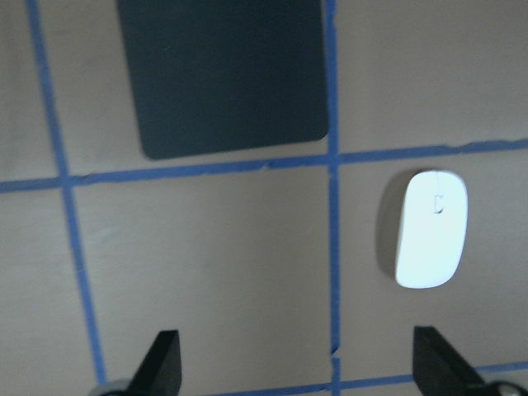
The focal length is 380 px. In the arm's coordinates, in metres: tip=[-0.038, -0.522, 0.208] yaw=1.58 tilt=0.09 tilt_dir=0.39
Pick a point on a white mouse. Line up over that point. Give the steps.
White mouse: pixel (431, 228)
Where the gripper would land: (271, 218)
Gap right in the picture ~ 0.148 m
Gap up in the picture ~ -0.012 m
Picture right, in the arm's axes = (cos(yaw), sin(yaw)) = (cos(1.58), sin(1.58)) = (-0.009, 1.000)
Picture up, in the arm's axes = (-sin(yaw), cos(yaw)) = (-1.000, -0.009)
Move = gap right * picture right + gap up * picture up = 0.148 * (-0.009, 1.000) + (-0.012) * (-1.000, -0.009) = (0.011, 0.148) m
New position = tip + move = (-0.038, -0.522) + (0.011, 0.148) = (-0.027, -0.374) m
Distance to move = sqrt(0.011**2 + 0.148**2) = 0.148 m
Lined up before the move (within 0.02 m)? 0.148 >= 0.02, so no
